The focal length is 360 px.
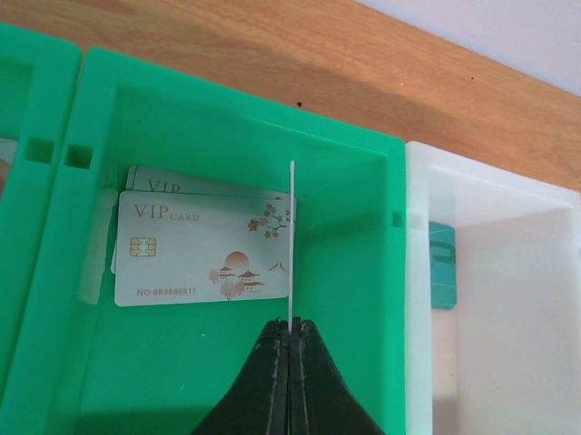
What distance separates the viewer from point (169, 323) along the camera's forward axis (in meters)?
0.170

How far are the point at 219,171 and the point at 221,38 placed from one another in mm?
91

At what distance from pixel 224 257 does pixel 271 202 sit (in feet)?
0.134

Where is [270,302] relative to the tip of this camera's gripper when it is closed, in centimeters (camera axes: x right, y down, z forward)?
(-1.0, 1.3, 9.6)

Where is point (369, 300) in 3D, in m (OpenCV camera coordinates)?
(0.032, 0.034, 0.140)

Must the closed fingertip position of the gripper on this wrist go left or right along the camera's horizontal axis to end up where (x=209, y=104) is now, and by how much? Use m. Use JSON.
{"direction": "left", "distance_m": 0.027}

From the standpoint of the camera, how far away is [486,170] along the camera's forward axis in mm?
166

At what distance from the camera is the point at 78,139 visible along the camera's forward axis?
10.0 centimetres

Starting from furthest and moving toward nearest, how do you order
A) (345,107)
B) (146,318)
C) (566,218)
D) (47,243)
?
(345,107), (566,218), (146,318), (47,243)

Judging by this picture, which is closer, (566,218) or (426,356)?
(426,356)

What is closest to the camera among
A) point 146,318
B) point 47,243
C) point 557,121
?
point 47,243

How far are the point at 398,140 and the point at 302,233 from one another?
0.076 metres

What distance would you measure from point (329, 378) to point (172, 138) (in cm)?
11.3

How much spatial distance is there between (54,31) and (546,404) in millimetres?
316

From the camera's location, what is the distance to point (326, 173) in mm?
164

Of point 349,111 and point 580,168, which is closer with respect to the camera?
point 349,111

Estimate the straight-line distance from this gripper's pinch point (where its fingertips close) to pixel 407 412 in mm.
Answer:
63

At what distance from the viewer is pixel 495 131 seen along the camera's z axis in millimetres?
297

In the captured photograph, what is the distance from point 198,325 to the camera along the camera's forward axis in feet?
0.576

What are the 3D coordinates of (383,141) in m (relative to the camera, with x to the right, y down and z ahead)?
(0.039, -0.030, 0.144)

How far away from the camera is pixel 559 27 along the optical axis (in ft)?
0.909

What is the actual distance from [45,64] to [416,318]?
14.7 centimetres

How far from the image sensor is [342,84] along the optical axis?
0.242m

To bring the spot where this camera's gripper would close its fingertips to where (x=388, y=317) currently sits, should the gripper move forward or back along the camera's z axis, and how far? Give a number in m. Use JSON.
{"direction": "forward", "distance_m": 0.035}

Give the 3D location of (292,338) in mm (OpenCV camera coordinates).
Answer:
(1, 28, 81)

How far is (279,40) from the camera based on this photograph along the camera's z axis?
227 millimetres
